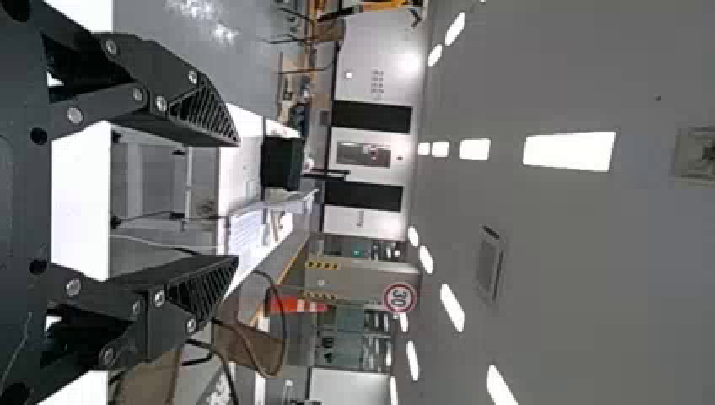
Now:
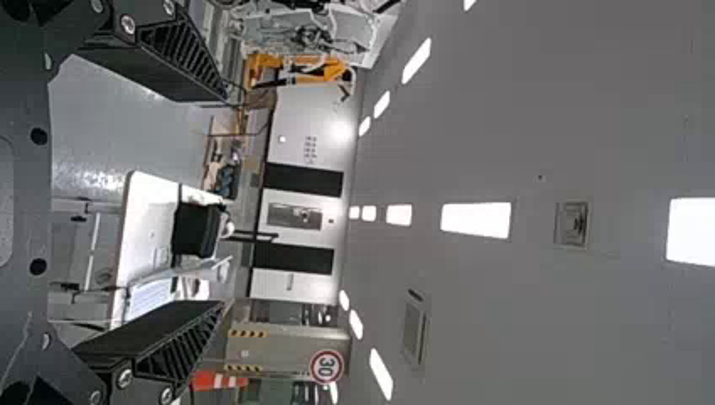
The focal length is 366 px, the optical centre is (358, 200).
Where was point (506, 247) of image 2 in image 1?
[606, 181]
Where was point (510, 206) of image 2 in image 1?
[614, 136]
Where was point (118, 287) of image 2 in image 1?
[220, 217]
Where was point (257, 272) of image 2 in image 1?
[328, 209]
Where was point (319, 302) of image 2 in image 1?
[388, 238]
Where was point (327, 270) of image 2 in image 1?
[396, 207]
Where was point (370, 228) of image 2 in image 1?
[441, 164]
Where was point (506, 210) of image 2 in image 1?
[609, 140]
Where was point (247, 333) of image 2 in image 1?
[322, 264]
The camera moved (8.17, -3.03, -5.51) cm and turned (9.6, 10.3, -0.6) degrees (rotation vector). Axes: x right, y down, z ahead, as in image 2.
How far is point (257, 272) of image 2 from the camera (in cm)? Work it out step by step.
In image 1: (328, 209)
Lens distortion: small
Corrected for the turn = (328, 209) rotated by (-9.6, -10.3, 0.6) degrees = (258, 272)
Parallax in x = 258 - 257 = 1 px, too small to triangulate
Depth by eye ≈ 886.4 cm
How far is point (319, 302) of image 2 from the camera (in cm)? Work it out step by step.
In image 1: (388, 238)
Lens distortion: small
Corrected for the turn = (388, 238) rotated by (-9.6, -10.3, 0.6) degrees = (321, 302)
Parallax in x = 321 - 319 = 2 px, too small to triangulate
Depth by eye ≈ 912.3 cm
